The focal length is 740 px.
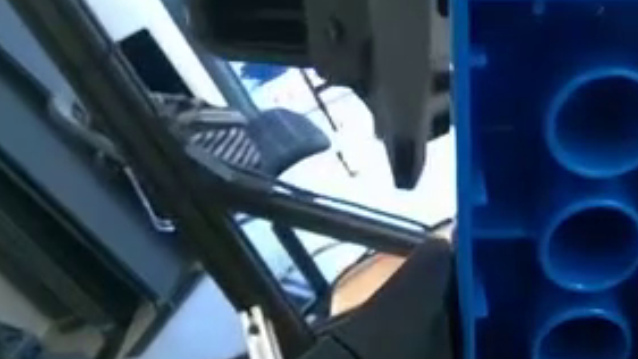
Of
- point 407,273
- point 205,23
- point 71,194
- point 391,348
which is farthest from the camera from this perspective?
point 71,194

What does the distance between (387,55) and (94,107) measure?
495 millimetres

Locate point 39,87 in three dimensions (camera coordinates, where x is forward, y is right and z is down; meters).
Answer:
(3.088, -1.026, -0.355)

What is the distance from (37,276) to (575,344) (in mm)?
3195

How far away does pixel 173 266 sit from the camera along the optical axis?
328.2cm

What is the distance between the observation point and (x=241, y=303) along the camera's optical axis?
68.7 centimetres

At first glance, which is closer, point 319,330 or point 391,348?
point 391,348

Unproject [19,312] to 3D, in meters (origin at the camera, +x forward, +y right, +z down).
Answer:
(3.336, -1.166, 0.529)

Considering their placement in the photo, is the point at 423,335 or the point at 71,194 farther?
the point at 71,194

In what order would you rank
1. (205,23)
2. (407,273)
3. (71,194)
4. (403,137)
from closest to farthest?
(407,273), (403,137), (205,23), (71,194)

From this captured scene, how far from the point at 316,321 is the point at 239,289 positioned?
5.07 inches

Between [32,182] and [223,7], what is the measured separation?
9.369ft

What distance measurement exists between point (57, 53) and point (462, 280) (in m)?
0.555

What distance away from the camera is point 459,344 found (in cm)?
9.2

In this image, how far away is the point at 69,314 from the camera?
3.305 meters

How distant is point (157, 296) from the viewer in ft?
10.437

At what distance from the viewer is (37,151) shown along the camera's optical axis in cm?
293.0

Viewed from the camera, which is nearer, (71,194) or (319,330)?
(319,330)

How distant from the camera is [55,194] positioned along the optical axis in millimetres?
2912

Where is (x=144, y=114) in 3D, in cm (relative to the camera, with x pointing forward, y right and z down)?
(60.9, -12.9, -5.1)

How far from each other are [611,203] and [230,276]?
2.012 feet

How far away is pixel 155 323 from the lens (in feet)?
10.271

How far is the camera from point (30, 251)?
2.968m
